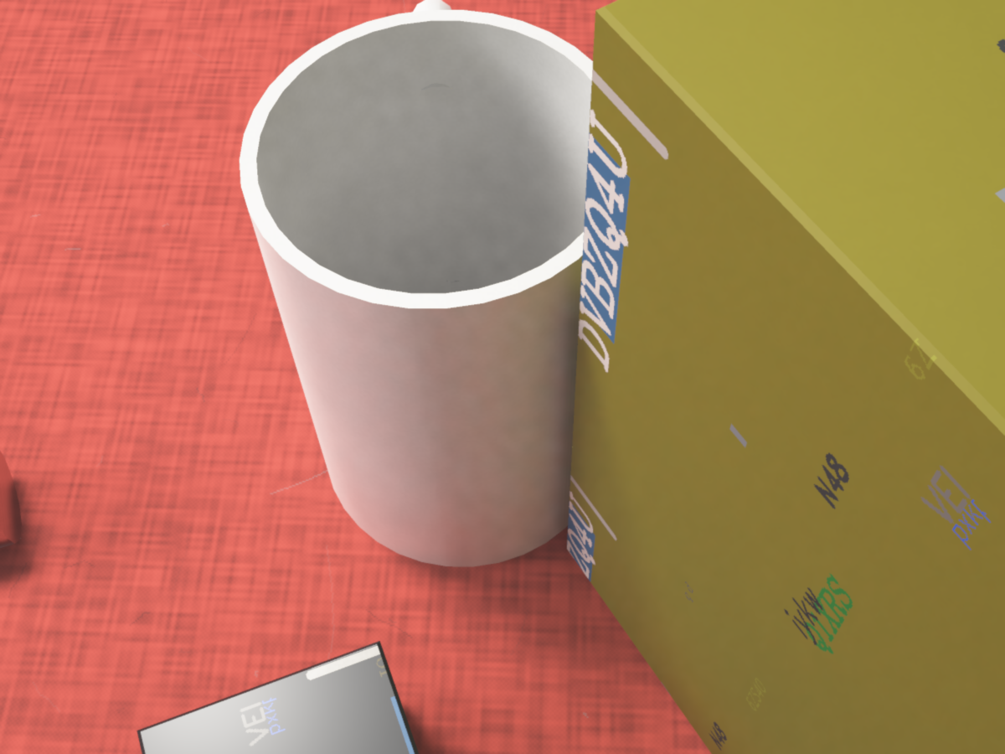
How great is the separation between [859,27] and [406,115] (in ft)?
0.42

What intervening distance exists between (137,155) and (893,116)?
274 mm

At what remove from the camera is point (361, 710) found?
0.24 m

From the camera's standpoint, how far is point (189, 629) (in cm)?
29.2

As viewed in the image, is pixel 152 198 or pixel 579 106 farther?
pixel 152 198

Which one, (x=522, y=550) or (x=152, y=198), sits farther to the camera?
(x=152, y=198)

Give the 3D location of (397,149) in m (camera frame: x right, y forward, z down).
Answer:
(-0.023, 0.271, -0.049)

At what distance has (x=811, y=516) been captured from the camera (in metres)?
0.17

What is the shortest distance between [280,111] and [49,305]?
138 mm

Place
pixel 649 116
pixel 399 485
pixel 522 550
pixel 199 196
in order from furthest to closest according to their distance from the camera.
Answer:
pixel 199 196, pixel 522 550, pixel 399 485, pixel 649 116

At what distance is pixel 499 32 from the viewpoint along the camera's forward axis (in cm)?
24.2

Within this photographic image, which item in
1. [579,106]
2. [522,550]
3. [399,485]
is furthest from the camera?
[522,550]

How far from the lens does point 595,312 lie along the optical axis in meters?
0.21

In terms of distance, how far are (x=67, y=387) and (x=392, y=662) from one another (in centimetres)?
11.7

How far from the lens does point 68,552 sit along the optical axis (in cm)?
30.3

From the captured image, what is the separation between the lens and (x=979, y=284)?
13.3 cm

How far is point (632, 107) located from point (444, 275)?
6.09 inches

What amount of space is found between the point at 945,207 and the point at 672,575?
4.57 inches

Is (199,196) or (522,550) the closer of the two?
(522,550)

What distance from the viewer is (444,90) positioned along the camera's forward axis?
10.17 inches

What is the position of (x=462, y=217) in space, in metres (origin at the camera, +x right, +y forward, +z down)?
(-0.009, 0.294, -0.038)

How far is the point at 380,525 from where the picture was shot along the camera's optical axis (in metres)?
0.29

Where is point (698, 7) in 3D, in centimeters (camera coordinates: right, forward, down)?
(2.5, 15.7, -4.6)
